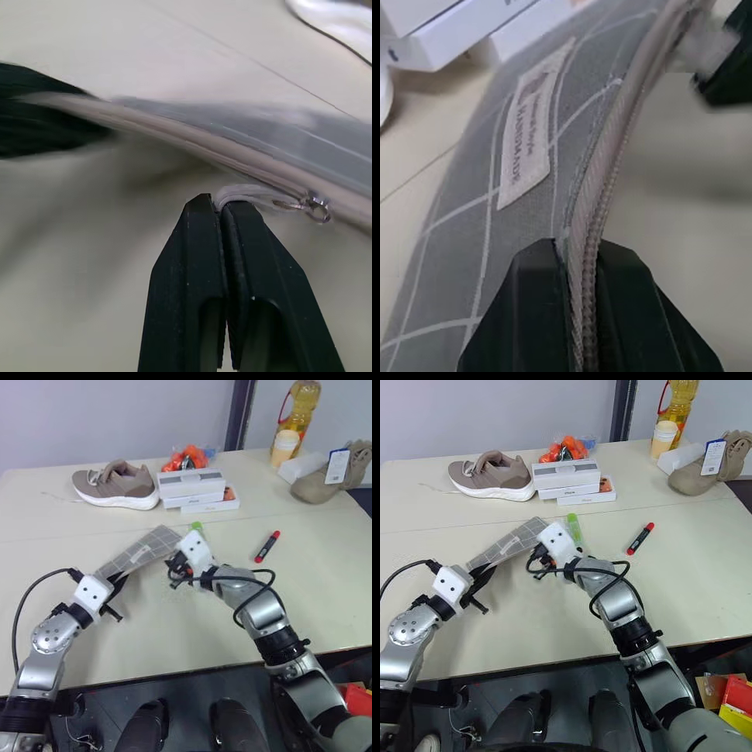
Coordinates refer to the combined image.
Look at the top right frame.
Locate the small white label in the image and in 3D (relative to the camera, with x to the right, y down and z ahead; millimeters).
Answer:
(526,126), at (-11, -17, 141)

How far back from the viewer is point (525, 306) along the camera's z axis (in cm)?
6.7

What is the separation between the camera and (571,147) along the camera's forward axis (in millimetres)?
114

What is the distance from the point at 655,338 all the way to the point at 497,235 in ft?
0.213

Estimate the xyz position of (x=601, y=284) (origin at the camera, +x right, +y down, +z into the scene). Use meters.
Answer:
(0.005, 0.014, 0.073)

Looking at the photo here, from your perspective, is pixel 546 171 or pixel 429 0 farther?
pixel 429 0

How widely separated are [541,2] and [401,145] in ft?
0.482

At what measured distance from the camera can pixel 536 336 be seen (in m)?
0.062

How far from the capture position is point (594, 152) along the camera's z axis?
0.315 ft

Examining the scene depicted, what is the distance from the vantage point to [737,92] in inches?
4.78

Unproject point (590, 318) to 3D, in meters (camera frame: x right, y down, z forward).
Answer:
(0.003, 0.019, 0.072)

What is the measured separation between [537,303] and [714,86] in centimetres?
7.5

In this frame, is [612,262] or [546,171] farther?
[546,171]

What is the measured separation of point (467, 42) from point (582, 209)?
0.279 metres

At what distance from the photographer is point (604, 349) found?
0.067 metres

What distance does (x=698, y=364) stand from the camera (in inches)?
2.51

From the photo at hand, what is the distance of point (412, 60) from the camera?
0.333 meters

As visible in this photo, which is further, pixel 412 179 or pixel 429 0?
pixel 429 0
